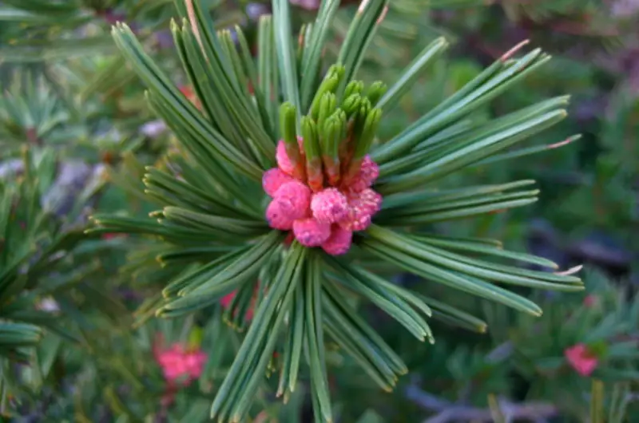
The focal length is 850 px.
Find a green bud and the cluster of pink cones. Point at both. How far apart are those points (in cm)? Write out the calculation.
Green bud: pixel (367, 133), depth ≈ 21.2 cm
Cluster of pink cones: pixel (321, 205), depth ≈ 21.7 cm
Gap in the image plane ≈ 2.1 cm
Depth gap = 21.7 - 21.2 = 0.5 cm
Distance = sqrt(gap in the image plane^2 + depth gap^2) = sqrt(2.1^2 + 0.5^2) = 2.2 cm
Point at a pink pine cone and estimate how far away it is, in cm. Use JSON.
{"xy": [361, 210], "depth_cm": 22.4}
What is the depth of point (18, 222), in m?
0.273
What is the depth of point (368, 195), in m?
0.226
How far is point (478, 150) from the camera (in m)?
0.217
